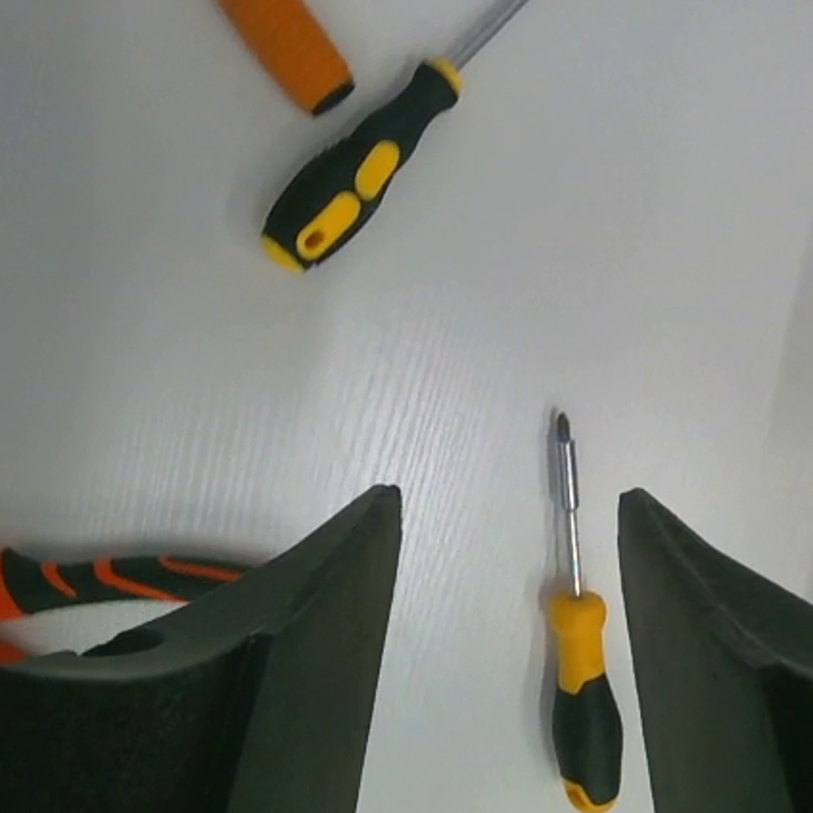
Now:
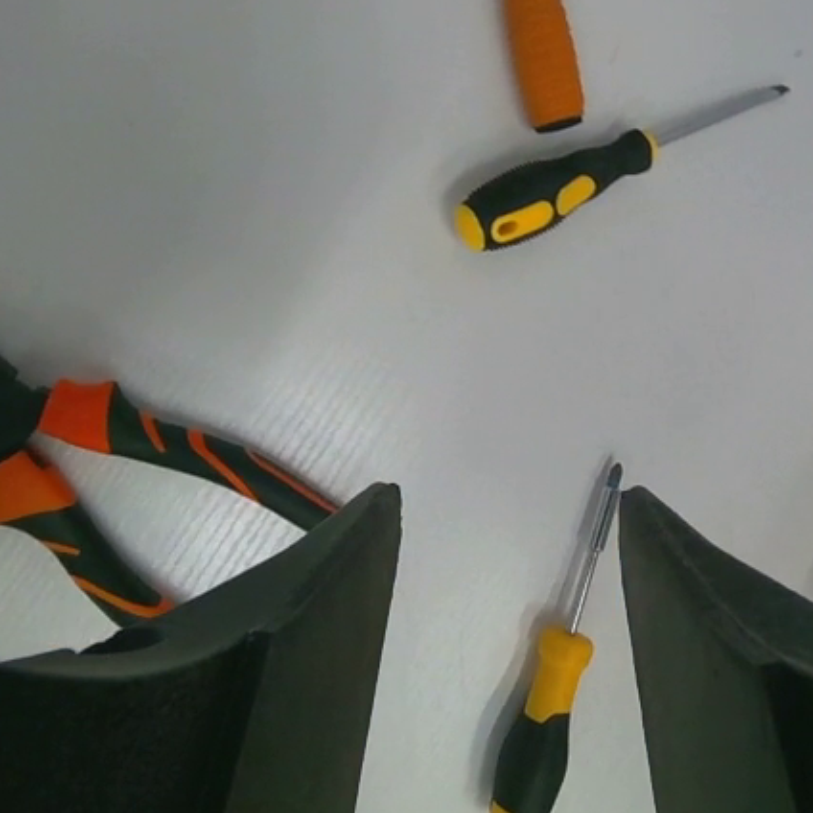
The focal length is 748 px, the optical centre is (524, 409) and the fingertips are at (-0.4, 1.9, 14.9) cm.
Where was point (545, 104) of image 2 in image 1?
[306, 83]
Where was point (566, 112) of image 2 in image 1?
[333, 82]
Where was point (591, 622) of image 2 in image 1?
[594, 580]
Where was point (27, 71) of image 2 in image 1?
out of view
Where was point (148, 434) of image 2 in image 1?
[53, 583]
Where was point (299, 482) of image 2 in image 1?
[221, 567]
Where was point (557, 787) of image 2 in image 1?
[618, 748]
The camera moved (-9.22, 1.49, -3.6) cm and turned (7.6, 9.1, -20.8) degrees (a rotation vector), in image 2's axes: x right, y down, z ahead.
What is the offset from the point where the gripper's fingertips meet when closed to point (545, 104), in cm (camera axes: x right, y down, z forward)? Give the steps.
Match in image 1: (306, 83)
Lens distortion: small
Without the rotation = (306, 83) rotated by (-7.6, -9.1, 20.8) degrees = (303, 106)
Shift in x = 303 - 545 = -242 px
Pixels from centre = 303 - 524 = -221 px
Depth = (focal length * move right - pixels from centre * move ahead) / shift = (748 * (-9.22) - (-221) * (-3.6)) / (-242) = (-6896.56 - 795.6) / (-242) = -7692.16 / (-242) = 31.8 cm
Right of the camera = (x - centre x) * depth / focal length = (545 - 524) * 31.8 / 748 = 0.9 cm
Down from the camera = (y - centre y) * depth / focal length = (104 - 409) * 31.8 / 748 = -13.0 cm
From the fingertips = (right, down, depth) - fingertips = (0.9, -13.0, 31.8) - (-0.4, 1.9, 14.9) = (1.3, -14.9, 16.9) cm
Would the fingertips close on that exact spot? no
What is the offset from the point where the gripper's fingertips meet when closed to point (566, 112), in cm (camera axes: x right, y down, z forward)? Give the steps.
Match in image 1: (333, 82)
Lens distortion: small
Without the rotation = (333, 82) rotated by (-7.6, -9.1, 20.8) degrees = (329, 116)
Shift in x = 329 - 566 = -237 px
Pixels from centre = 329 - 524 = -195 px
Depth = (focal length * move right - pixels from centre * move ahead) / shift = (748 * (-9.22) - (-195) * (-3.6)) / (-237) = (-6896.56 - 702) / (-237) = -7598.56 / (-237) = 32.1 cm
Right of the camera ≈ 1.8 cm
Down from the camera ≈ -12.9 cm
From the fingertips = (right, down, depth) - fingertips = (1.8, -12.9, 32.1) - (-0.4, 1.9, 14.9) = (2.2, -14.8, 17.2) cm
Would the fingertips close on that exact spot? no
